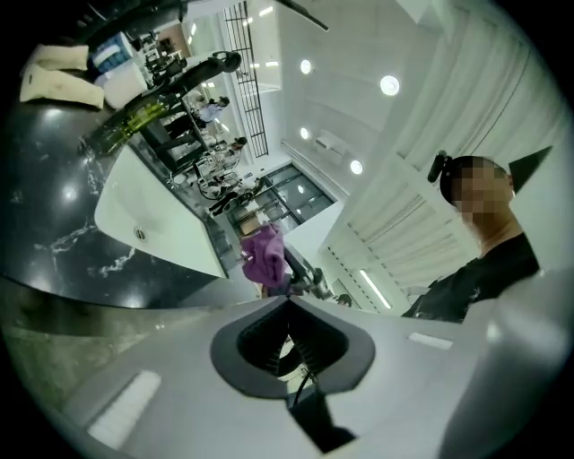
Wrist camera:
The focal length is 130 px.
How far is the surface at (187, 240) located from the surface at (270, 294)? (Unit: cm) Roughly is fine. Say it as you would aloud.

twenty-eight centimetres

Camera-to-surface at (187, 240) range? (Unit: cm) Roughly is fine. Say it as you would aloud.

thirty-three centimetres

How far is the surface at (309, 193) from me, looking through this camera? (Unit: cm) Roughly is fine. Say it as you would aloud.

five hundred ninety-three centimetres

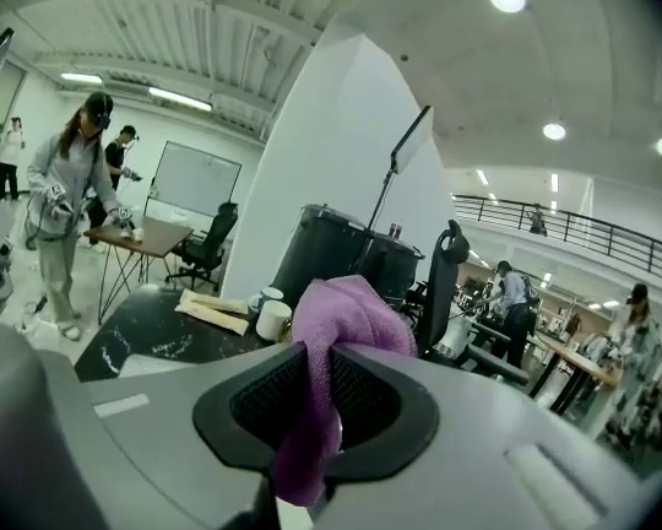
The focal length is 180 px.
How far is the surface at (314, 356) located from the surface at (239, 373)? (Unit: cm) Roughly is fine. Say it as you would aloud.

five centimetres

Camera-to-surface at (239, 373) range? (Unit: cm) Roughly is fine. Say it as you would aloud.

seven centimetres

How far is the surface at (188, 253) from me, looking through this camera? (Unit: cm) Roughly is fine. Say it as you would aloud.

one hundred sixty-nine centimetres

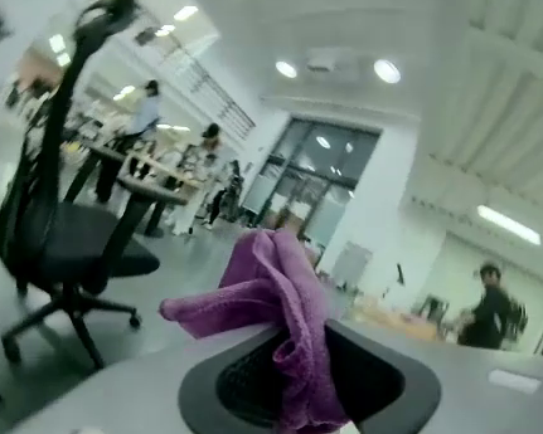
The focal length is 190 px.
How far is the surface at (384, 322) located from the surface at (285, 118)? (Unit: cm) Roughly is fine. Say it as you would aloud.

six hundred forty centimetres

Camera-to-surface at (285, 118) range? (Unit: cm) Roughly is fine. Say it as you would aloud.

six hundred three centimetres

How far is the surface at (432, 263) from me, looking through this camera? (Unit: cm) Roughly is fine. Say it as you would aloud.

three hundred centimetres

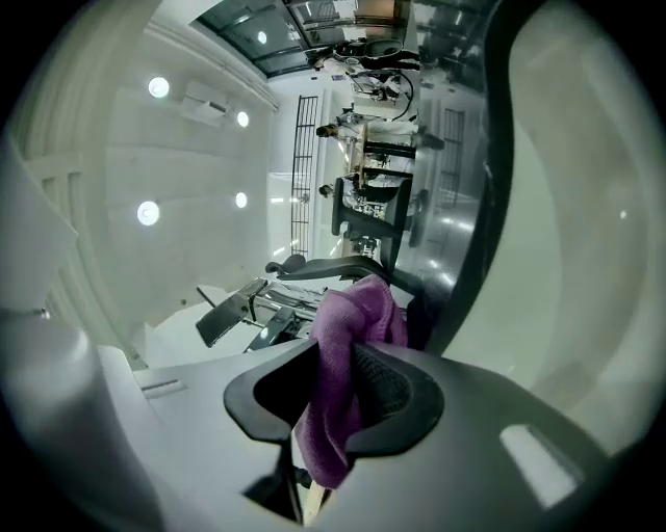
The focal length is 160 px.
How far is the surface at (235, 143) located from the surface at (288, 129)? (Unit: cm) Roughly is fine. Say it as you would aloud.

one hundred ninety-two centimetres

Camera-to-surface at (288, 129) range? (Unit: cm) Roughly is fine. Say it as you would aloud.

four hundred forty-five centimetres

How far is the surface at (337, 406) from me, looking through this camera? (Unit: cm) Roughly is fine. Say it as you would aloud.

eight centimetres

